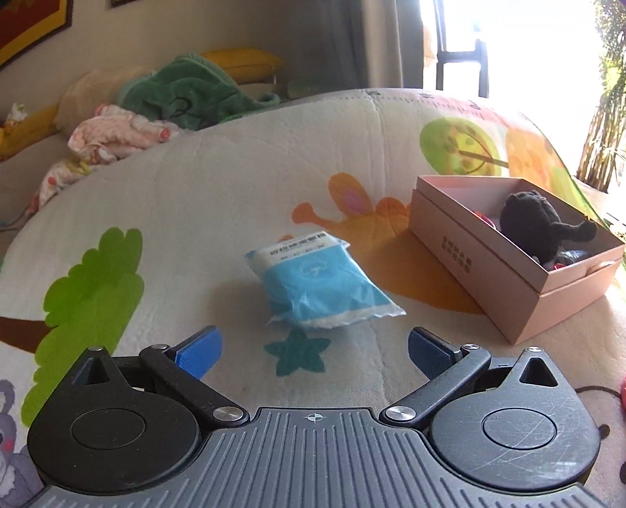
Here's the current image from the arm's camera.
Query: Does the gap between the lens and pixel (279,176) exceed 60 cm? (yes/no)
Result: No.
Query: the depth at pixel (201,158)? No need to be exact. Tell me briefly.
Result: Pixel (201,158) is at a depth of 33 cm.
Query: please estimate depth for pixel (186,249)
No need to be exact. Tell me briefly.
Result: Seen from the camera, pixel (186,249) lies at a depth of 30 cm.
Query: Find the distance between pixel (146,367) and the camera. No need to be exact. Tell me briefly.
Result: The camera sees pixel (146,367) at a depth of 8 cm.
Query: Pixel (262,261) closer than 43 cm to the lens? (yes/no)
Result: Yes.
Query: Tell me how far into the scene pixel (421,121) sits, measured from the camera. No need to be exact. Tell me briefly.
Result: The depth of pixel (421,121) is 39 cm.
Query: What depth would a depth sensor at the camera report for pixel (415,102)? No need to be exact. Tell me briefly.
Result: The camera is separated from pixel (415,102) by 41 cm.
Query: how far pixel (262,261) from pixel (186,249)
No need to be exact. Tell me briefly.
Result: As the crow flies, pixel (262,261) to pixel (186,249) is 12 cm.
